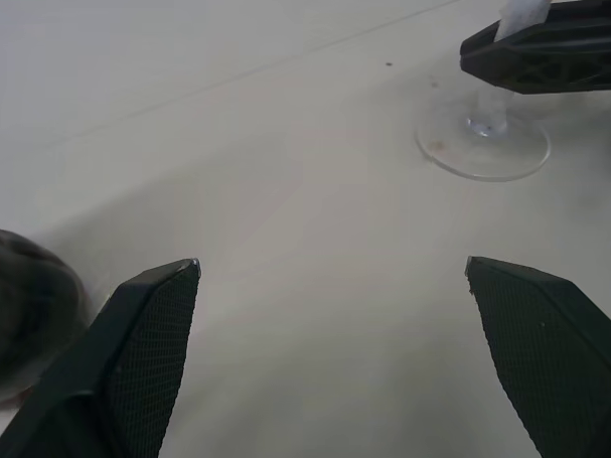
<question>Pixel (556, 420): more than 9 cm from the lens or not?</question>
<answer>no</answer>
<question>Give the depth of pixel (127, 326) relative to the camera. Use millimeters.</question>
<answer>~64 mm</answer>
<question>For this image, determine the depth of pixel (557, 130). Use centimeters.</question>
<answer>~21.7 cm</answer>
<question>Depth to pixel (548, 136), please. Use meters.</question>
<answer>~0.215 m</answer>
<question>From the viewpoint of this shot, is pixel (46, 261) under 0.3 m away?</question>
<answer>yes</answer>
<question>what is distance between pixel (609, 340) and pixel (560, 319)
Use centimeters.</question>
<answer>~0.7 cm</answer>
